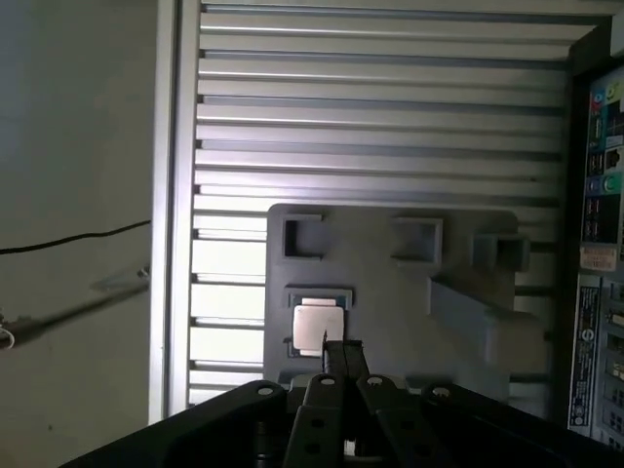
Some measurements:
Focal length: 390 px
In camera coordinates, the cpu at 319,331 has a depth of 32 cm.
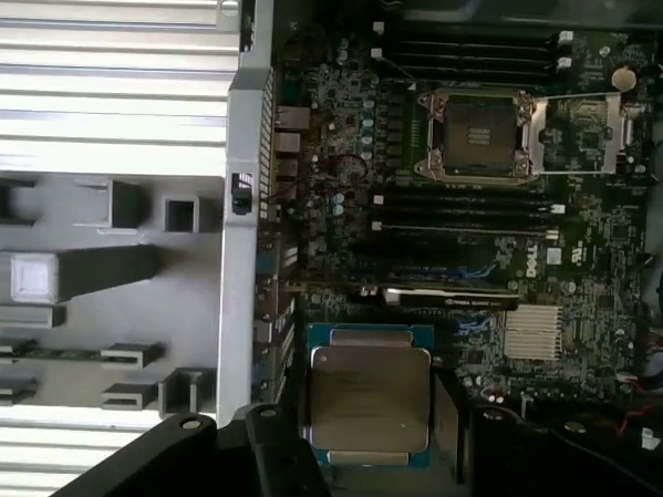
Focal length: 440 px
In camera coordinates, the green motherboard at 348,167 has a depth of 36 cm.
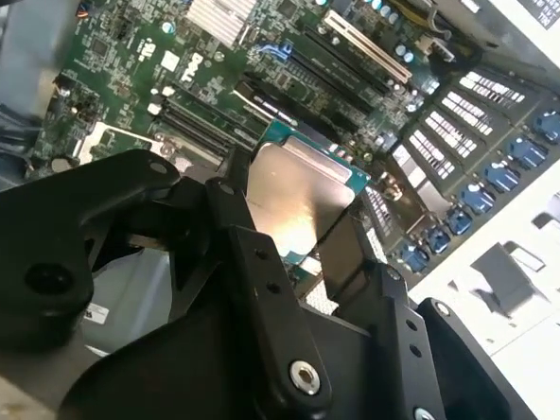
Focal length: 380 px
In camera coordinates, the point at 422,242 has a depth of 28 cm.
